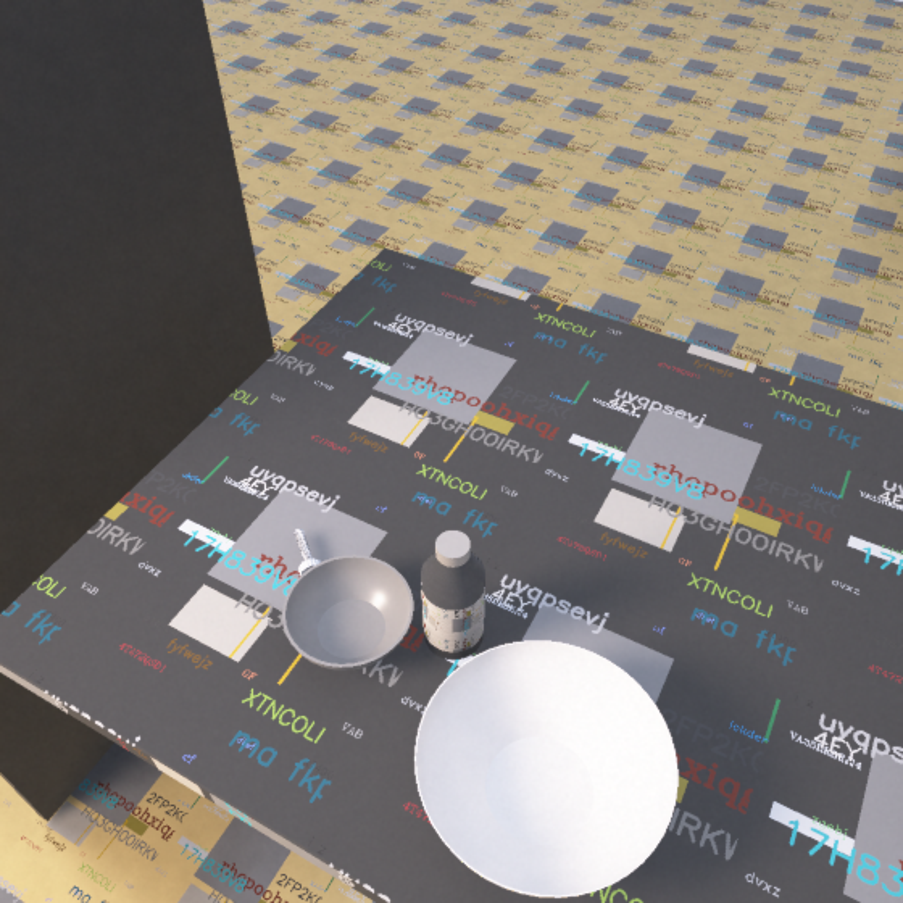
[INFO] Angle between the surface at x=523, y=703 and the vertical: 49°
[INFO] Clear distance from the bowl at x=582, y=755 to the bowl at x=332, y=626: 7.2 cm
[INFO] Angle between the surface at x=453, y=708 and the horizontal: 53°
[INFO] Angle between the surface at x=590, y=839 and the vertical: 52°
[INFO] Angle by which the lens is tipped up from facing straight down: 43°
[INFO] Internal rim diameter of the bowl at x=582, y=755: 20.7 cm
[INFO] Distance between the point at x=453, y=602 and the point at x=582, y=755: 17.6 cm
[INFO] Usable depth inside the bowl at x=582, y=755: 6.7 cm
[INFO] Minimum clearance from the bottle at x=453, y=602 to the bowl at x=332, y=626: 0.9 cm
